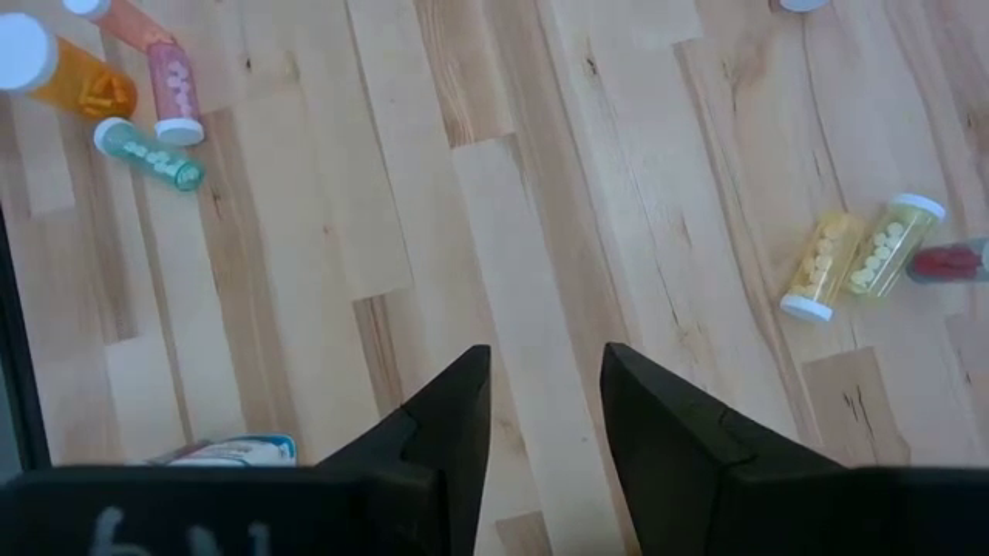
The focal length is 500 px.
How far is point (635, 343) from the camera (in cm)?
31.1
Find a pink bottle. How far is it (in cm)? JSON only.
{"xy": [180, 130], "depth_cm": 32.0}
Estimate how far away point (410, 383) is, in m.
0.321
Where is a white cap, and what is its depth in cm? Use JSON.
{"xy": [798, 306], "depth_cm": 28.6}
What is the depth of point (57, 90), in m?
0.295
